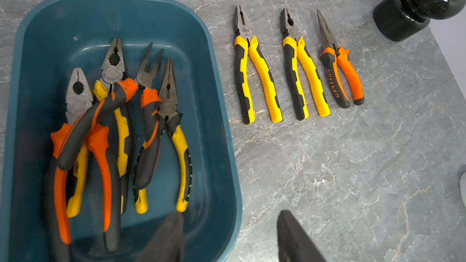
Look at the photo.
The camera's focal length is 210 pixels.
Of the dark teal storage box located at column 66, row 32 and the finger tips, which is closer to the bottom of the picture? The finger tips.
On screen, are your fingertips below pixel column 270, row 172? Yes.
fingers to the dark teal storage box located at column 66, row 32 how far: 9.3 inches.
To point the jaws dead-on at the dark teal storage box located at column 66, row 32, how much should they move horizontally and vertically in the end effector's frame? Left: 6.5 inches, up: 2.1 inches.
